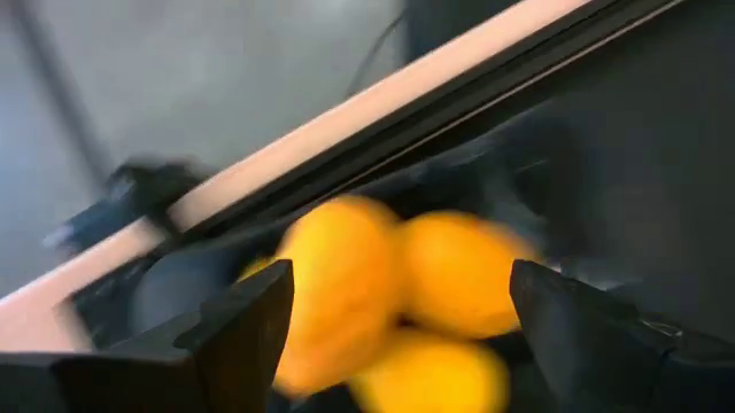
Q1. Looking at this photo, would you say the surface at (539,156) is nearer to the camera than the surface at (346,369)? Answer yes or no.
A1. No

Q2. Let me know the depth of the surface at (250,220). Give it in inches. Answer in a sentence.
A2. It's about 8.6in away.

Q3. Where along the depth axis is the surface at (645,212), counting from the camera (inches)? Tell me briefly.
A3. Close to 8.0in.

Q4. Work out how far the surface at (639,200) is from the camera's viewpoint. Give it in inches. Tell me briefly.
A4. 8.0in, roughly.

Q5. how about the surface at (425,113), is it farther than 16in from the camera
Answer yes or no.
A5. No

